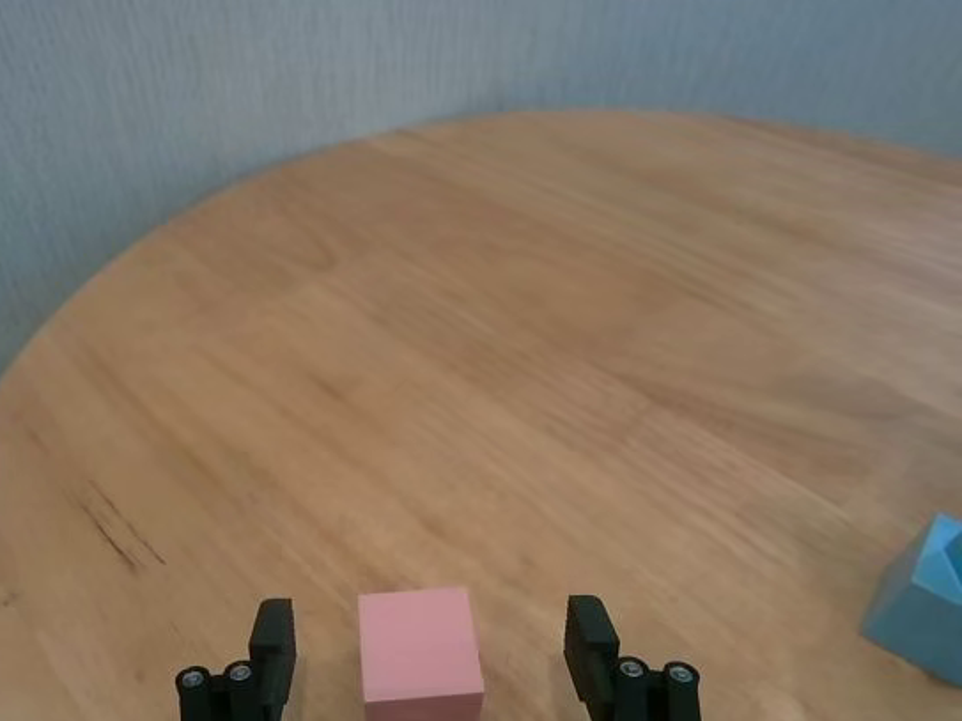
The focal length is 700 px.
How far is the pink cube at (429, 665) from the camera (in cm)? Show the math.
Actual size ≈ 2.9 cm
Opposite edges: (363, 671), (478, 662)
Apparent size = sqrt((478 - 363)^2 + (671 - 662)^2) = 115 px
Depth = focal length * actual size / apparent size = 700 * 2.9 / 115 = 17.7 cm
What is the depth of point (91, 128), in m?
0.377
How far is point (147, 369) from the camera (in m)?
0.301
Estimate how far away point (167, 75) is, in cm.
37.8
